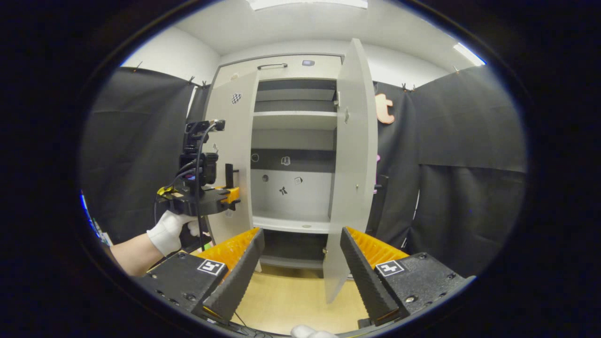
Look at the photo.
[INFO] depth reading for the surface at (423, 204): 865 millimetres
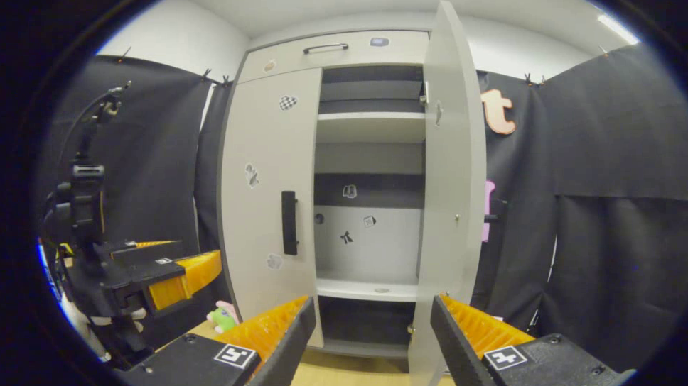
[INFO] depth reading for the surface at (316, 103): 480 millimetres
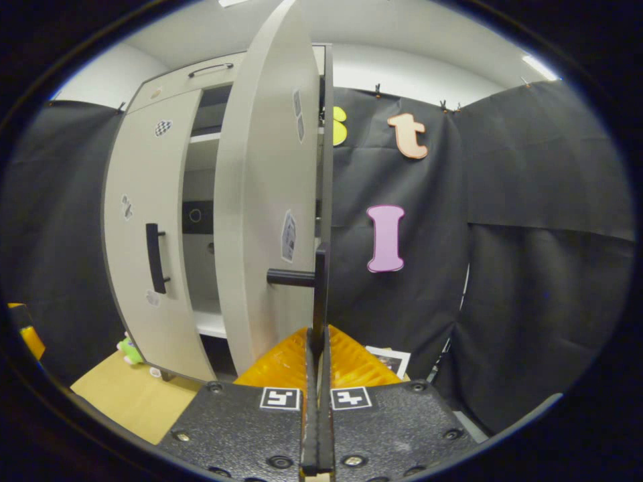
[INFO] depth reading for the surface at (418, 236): 913 millimetres
